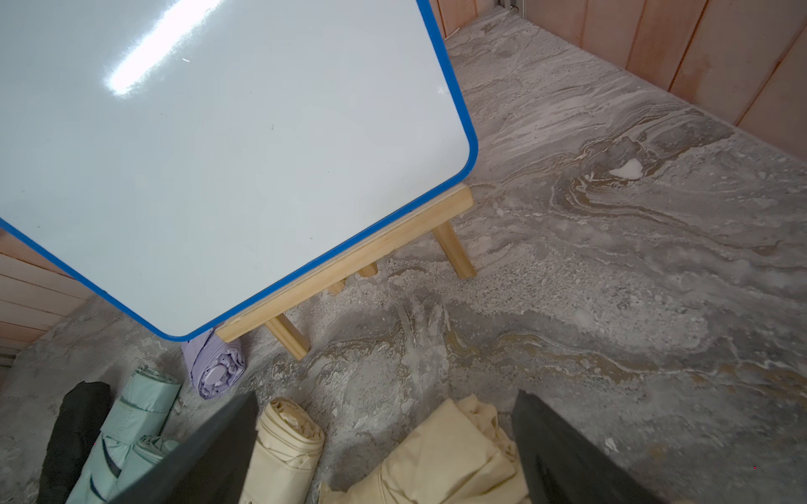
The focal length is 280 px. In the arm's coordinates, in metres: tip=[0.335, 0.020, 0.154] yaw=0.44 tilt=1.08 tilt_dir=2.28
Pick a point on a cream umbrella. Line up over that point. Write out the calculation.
Cream umbrella: pixel (454, 453)
Where the gripper would land: (456, 420)
Gap right in the picture ≈ -0.001 m
Gap up in the picture ≈ -0.015 m
Picture right, in the arm's axes = (cos(yaw), sin(yaw)) = (cos(0.44), sin(0.44)) = (0.905, 0.426)
Picture up, in the arm's axes = (-sin(yaw), cos(yaw)) = (-0.426, 0.905)
Move = gap right × picture right + gap up × picture up = -0.001 × (0.905, 0.426) + (-0.015) × (-0.426, 0.905) = (0.005, -0.014) m
Goal = tip + move = (0.335, 0.020) + (0.005, -0.014) = (0.340, 0.006) m
Length of the move = √(0.005² + (-0.014)²) = 0.015 m
Lined up already (within 0.02 m)? 0.015 < 0.02, so yes
